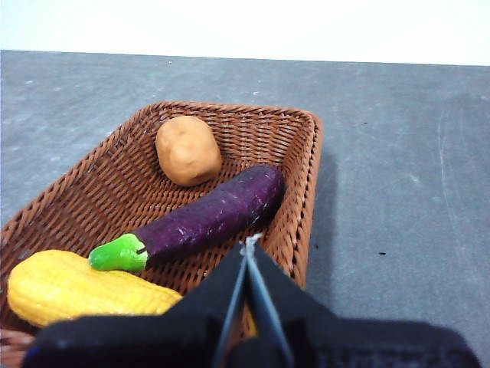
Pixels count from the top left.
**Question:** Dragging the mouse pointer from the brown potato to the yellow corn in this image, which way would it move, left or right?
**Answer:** left

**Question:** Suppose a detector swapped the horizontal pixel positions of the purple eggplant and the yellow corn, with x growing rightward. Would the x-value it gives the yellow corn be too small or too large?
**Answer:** too large

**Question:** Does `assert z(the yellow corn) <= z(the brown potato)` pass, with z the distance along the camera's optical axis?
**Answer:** yes

